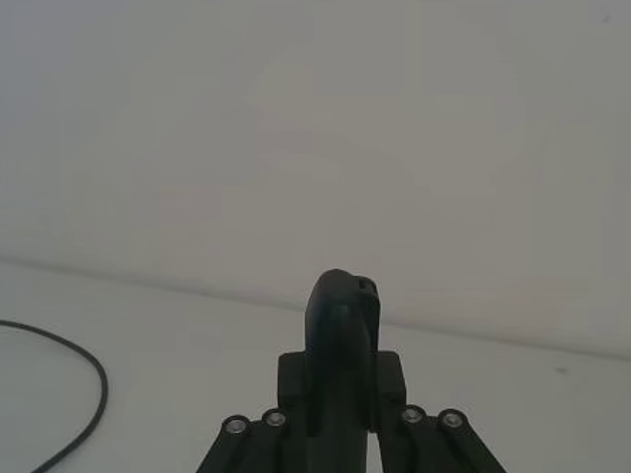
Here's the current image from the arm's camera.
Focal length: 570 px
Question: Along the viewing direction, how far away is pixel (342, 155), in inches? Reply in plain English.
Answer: Pixel (342, 155) is at a depth of 20.1 in.

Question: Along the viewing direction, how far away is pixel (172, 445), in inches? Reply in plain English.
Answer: Pixel (172, 445) is at a depth of 15.3 in.

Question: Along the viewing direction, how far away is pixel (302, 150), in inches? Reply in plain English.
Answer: Pixel (302, 150) is at a depth of 20.4 in.

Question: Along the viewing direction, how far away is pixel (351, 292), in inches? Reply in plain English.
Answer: Pixel (351, 292) is at a depth of 6.0 in.

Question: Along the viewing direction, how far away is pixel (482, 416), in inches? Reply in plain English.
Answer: Pixel (482, 416) is at a depth of 16.9 in.

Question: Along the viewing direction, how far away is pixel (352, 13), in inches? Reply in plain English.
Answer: Pixel (352, 13) is at a depth of 18.3 in.

